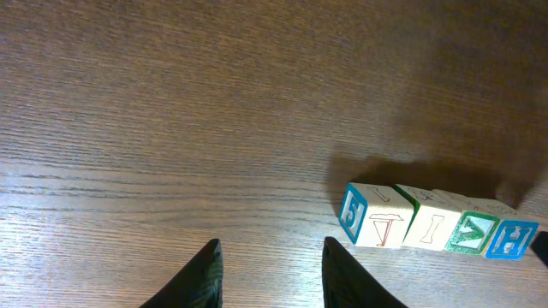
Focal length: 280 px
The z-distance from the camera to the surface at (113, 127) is 15.3 cm.
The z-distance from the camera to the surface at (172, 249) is 18.3 cm.
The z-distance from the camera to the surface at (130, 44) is 14.2 cm.
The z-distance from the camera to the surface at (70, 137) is 15.2 cm.
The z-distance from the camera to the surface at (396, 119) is 17.6 cm.
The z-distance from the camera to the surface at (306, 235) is 19.5 cm.
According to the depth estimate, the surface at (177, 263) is 18.7 cm from the camera.
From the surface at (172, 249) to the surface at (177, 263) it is 1.2 cm.
